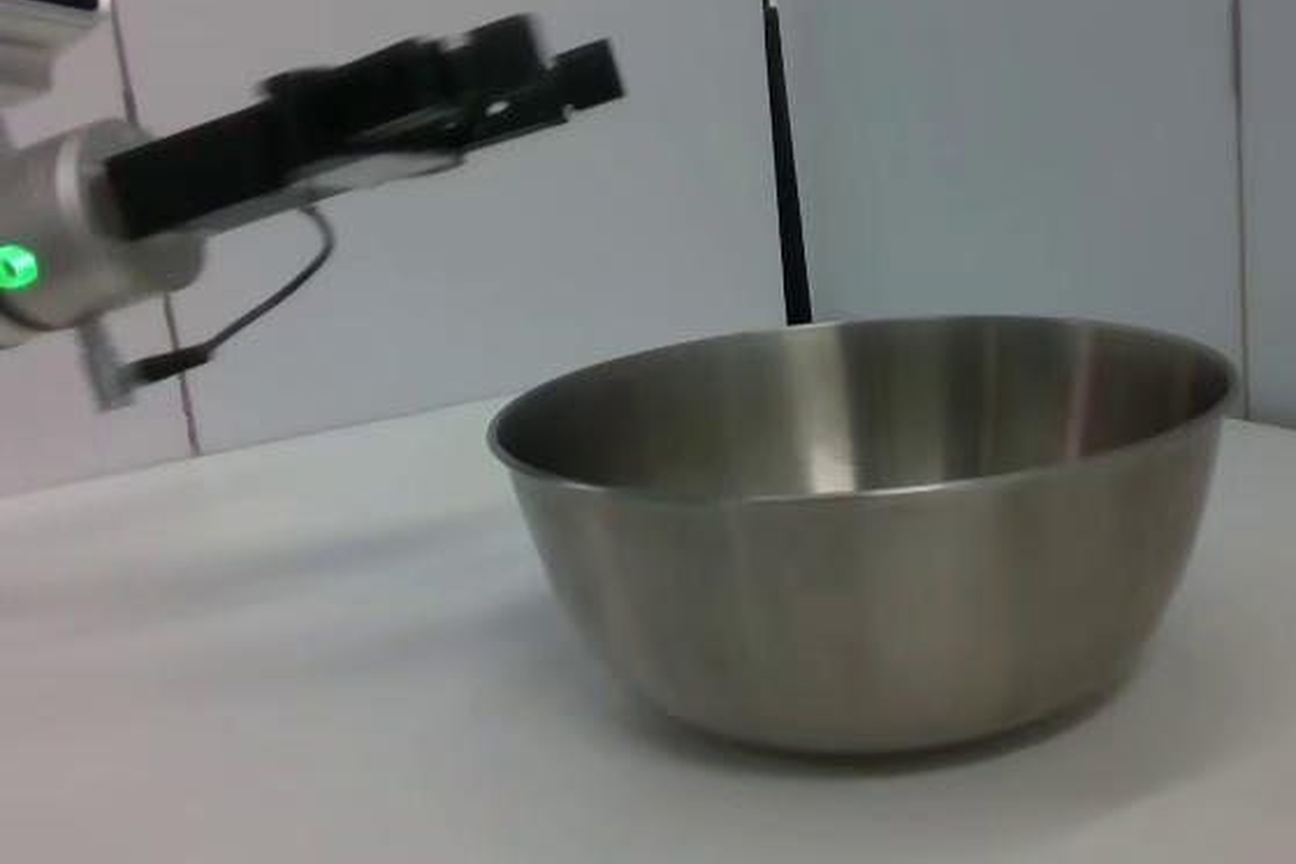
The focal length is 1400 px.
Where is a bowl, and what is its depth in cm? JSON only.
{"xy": [863, 545], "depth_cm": 33.3}
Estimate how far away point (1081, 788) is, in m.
0.365
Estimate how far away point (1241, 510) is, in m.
0.566
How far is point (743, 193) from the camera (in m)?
0.977
